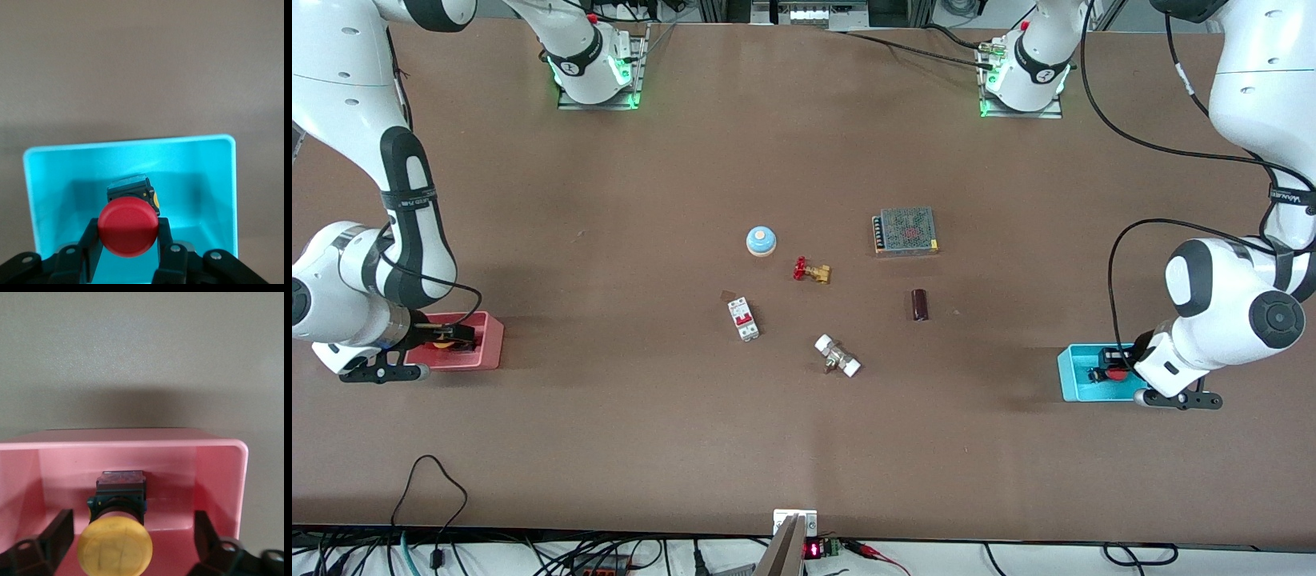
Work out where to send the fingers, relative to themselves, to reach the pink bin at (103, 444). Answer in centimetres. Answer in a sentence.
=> The move that takes the tool tip to the pink bin at (103, 444), in its own frame, is 1.4 centimeters to the left, 6.0 centimeters up and 4.0 centimeters back.
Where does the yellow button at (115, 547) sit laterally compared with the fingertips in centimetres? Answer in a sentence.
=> To be in line with the yellow button at (115, 547), the fingertips should slide 0.7 centimeters to the left.
